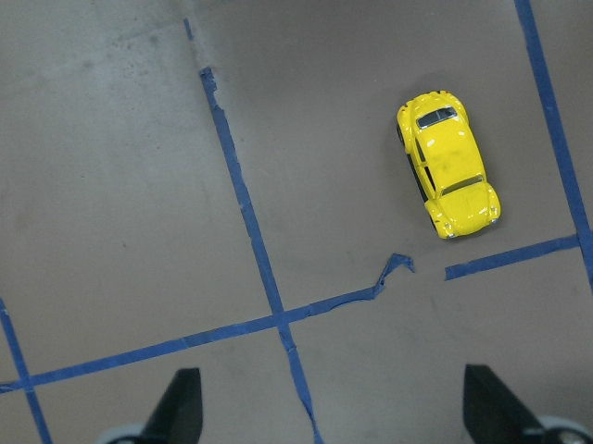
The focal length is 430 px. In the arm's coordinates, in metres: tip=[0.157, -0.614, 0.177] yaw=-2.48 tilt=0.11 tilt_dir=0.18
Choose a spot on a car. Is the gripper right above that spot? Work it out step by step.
Car: at (461, 203)
Spot straight below the gripper: (337, 284)
Error right in the image ~ 0.089 m
Error up in the image ~ 0.064 m
Image right, in the arm's axes = (cos(yaw), sin(yaw)) = (cos(-2.48), sin(-2.48)) = (-0.789, -0.614)
Image up, in the arm's axes = (-sin(yaw), cos(yaw)) = (0.614, -0.789)
Move = error right * image right + error up * image up = 0.089 * (-0.789, -0.614) + 0.064 * (0.614, -0.789) = (-0.031, -0.105) m
New position = tip + move = (0.157, -0.614) + (-0.031, -0.105) = (0.126, -0.719) m
Distance to move = sqrt((-0.031)**2 + (-0.105)**2) = 0.109 m
Lined up (within 0.02 m)? 0.109 >= 0.02, so no
